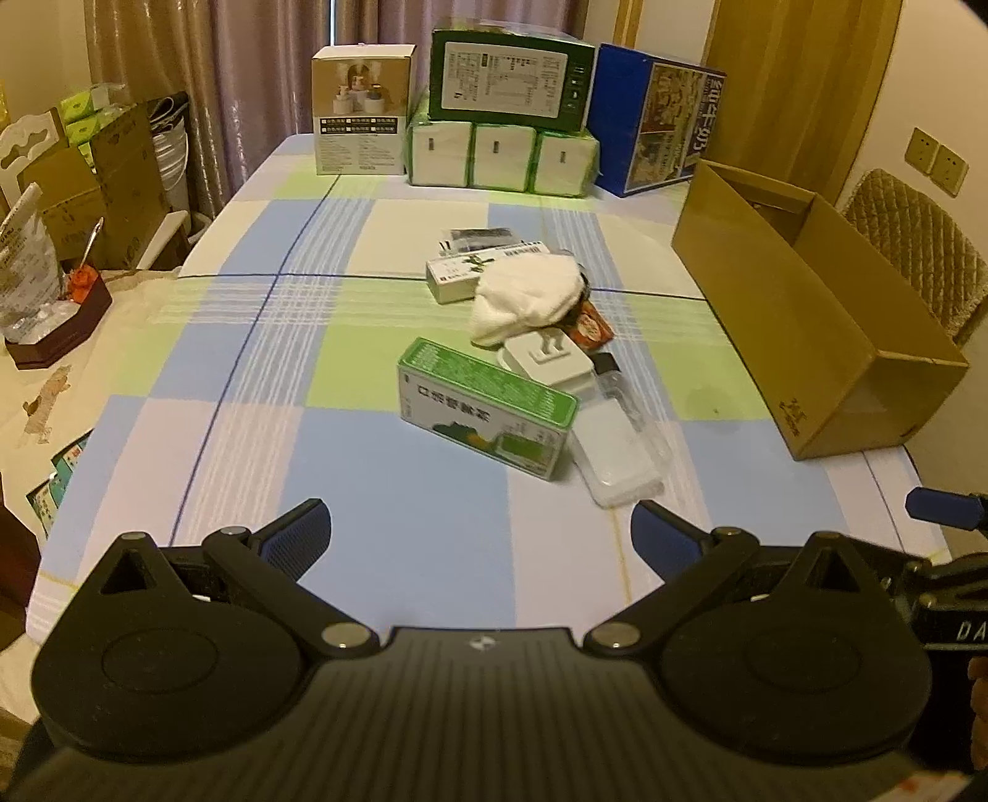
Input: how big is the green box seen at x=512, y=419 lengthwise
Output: 115 millimeters
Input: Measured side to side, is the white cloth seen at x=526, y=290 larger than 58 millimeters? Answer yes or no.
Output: Yes
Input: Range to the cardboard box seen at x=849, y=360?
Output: 269 millimeters
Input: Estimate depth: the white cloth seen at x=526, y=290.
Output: 368 millimeters
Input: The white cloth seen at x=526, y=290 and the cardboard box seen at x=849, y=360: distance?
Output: 269 millimeters
